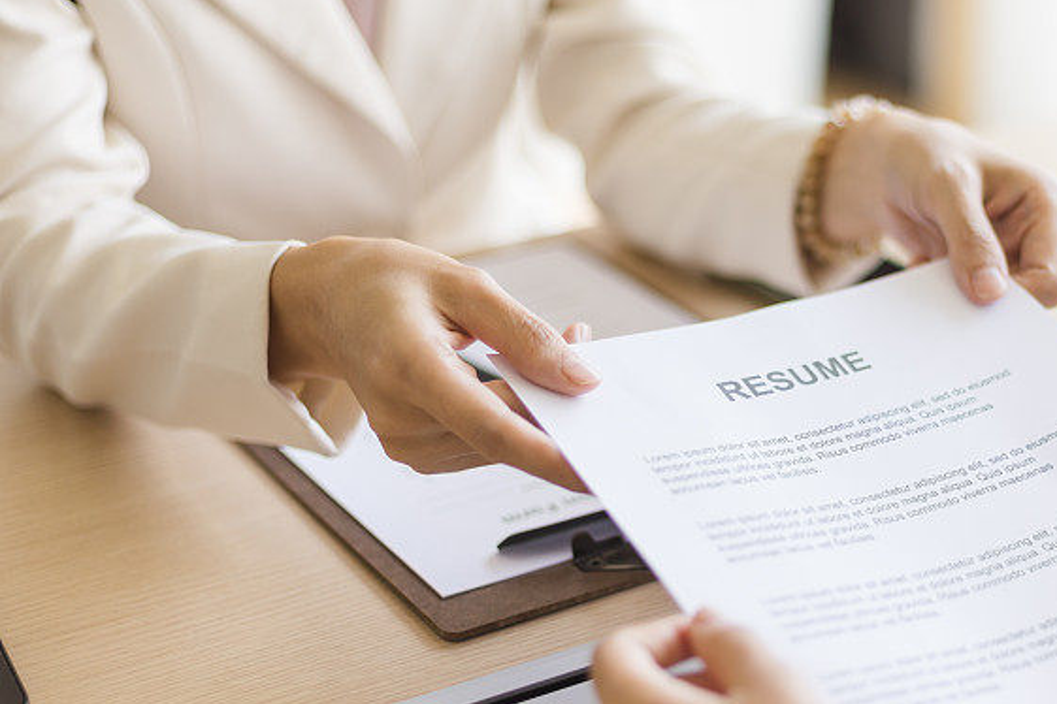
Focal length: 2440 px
- the paper on clipboard at (490, 494) depth value: 103 centimeters
- estimated 3D distance, the paper on clipboard at (490, 494) to the brown clipboard at (543, 580): 7 centimeters
